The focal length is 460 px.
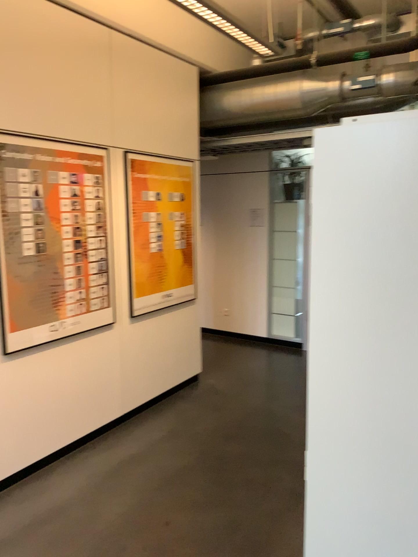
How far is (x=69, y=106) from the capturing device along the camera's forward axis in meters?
3.05

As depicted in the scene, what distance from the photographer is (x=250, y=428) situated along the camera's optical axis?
11.8ft

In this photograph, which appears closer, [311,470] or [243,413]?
[311,470]

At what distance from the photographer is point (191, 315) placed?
14.7 feet

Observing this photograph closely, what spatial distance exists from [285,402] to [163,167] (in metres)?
2.29

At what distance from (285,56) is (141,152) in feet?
5.36

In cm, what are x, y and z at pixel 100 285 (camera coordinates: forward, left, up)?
(341, 79, -9)

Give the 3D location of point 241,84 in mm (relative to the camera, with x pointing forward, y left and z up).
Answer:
(4266, -309, 1725)

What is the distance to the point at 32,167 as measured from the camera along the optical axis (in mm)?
2832

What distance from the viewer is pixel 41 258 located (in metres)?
2.92

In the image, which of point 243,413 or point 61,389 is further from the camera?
point 243,413

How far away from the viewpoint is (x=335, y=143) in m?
1.17

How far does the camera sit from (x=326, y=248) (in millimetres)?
1209

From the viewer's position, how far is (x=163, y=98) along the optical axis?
3.91 metres

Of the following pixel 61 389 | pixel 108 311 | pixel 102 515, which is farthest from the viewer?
pixel 108 311

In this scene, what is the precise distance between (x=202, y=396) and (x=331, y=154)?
3386 mm

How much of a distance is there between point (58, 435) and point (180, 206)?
217cm

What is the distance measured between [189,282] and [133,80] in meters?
1.84

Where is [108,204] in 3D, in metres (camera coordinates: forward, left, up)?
(3.39, 0.73, 0.50)

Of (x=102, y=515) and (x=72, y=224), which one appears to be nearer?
(x=102, y=515)

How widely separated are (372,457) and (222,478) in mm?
1929

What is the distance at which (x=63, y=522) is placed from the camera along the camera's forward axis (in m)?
2.52

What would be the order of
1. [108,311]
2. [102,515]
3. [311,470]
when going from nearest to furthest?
[311,470] < [102,515] < [108,311]
